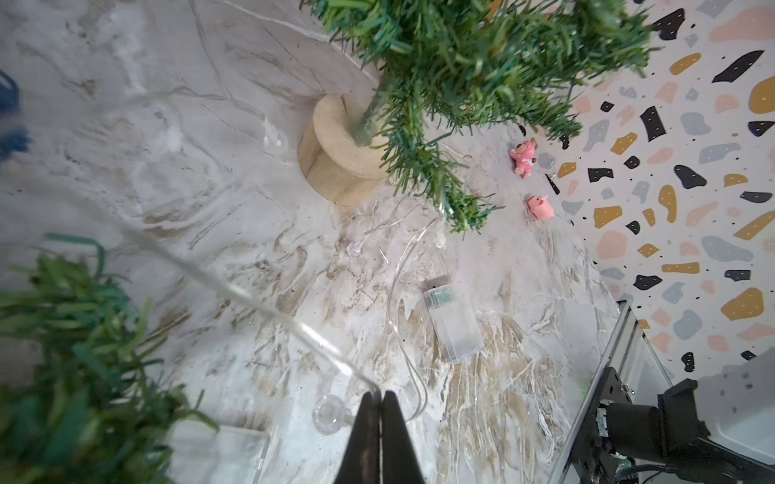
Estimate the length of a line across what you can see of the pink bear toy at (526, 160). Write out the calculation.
Actual size: about 6.2 cm
Edges: (521, 143), (531, 176)
Apparent size = sqrt((531 - 521)^2 + (176 - 143)^2) = 34 px
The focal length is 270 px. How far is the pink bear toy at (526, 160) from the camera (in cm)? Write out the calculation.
Distance = focal length * actual size / apparent size = 270 * 6.2 / 34 = 49.2 cm
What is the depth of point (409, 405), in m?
0.256
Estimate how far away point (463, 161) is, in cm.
43.8
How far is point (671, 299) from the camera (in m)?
0.545
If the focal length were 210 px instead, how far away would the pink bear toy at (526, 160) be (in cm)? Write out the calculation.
Distance = focal length * actual size / apparent size = 210 * 6.2 / 34 = 38.3 cm
